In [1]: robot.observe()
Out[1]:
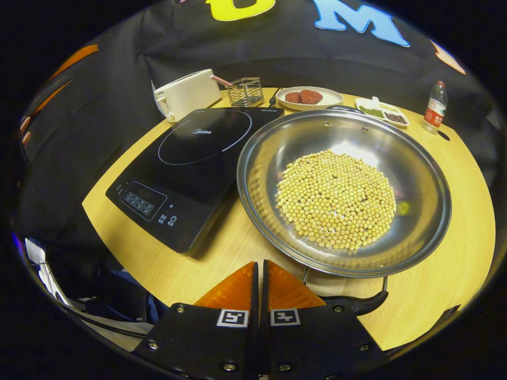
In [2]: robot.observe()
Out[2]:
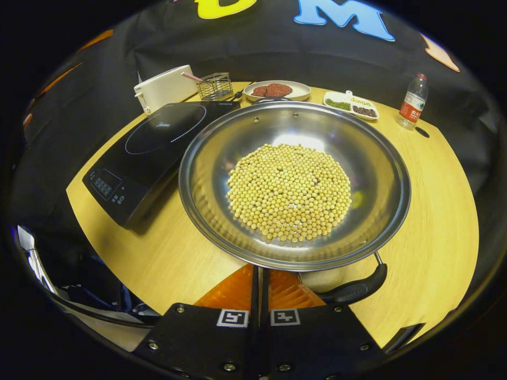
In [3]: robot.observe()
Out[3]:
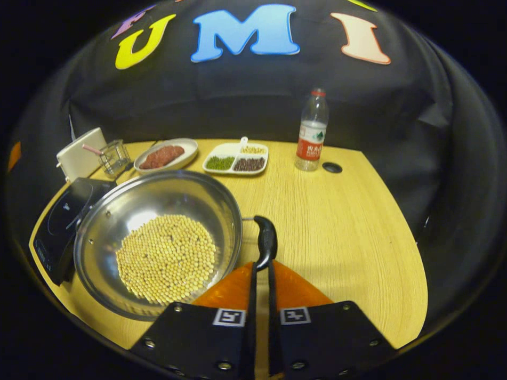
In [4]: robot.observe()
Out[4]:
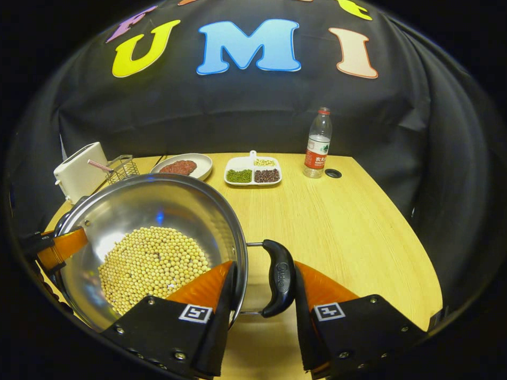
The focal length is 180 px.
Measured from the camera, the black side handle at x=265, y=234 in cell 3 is 16.5 centimeters away.
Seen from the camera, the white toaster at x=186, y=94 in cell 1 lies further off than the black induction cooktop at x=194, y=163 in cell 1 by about 17.8 centimeters.
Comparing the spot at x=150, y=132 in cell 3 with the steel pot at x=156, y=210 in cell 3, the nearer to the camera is the steel pot at x=156, y=210 in cell 3.
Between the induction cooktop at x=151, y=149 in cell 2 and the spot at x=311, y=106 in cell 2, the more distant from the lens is the induction cooktop at x=151, y=149 in cell 2.
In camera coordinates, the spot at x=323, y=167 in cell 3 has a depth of 41.9 centimeters.
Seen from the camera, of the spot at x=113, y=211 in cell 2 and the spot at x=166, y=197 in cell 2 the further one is the spot at x=166, y=197 in cell 2.
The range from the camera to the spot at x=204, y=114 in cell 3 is 53.1 centimeters.
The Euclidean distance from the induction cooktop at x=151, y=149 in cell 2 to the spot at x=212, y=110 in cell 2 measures 16.5 centimeters.
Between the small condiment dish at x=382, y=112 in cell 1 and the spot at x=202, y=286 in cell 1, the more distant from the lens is the small condiment dish at x=382, y=112 in cell 1.
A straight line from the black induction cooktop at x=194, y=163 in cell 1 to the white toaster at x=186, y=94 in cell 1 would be 37.2 centimeters long.
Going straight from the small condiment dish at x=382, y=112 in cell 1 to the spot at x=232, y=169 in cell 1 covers 48.2 centimeters.
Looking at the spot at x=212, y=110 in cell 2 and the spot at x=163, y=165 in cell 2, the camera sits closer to the spot at x=163, y=165 in cell 2.
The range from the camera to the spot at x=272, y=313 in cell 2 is 6.4 centimeters.
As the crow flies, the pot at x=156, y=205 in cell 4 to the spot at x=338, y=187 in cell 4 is 44.3 centimeters.
